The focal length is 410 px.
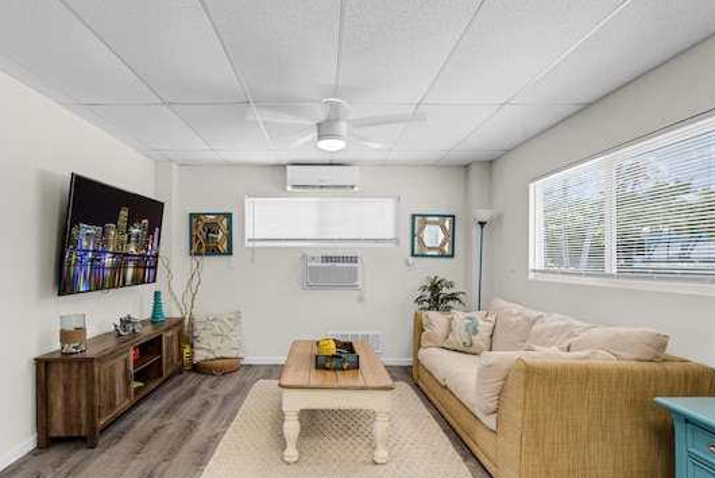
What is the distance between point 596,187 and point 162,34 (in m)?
3.17

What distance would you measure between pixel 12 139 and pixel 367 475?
10.3 ft

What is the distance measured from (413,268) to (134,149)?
3.47 meters

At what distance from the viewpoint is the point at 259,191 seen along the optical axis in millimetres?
5044

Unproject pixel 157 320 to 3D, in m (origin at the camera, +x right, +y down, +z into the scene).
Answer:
(-2.22, 0.90, 4.35)

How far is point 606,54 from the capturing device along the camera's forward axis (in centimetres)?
246

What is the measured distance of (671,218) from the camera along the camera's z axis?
103 inches

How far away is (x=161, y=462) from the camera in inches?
100

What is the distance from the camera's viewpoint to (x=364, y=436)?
119 inches

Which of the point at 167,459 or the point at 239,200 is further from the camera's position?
the point at 239,200

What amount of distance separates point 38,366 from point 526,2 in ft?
12.0

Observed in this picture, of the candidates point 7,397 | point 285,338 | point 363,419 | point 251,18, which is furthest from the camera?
point 285,338

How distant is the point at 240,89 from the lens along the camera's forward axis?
2.80 metres

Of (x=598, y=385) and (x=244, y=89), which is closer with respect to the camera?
(x=598, y=385)

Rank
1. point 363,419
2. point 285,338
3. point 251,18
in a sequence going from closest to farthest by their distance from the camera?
point 251,18 < point 363,419 < point 285,338

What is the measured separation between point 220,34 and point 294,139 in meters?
1.82

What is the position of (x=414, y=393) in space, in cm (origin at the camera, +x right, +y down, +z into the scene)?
(56, 153, 401)

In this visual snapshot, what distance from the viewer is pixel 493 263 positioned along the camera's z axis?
489 centimetres

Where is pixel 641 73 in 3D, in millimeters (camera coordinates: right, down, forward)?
(1771, -1031, 2719)

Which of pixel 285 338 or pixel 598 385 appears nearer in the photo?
pixel 598 385

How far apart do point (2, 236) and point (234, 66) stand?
6.01 ft

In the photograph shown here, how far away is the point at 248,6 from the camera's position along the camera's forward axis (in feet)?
6.26

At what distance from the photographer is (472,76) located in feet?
8.88
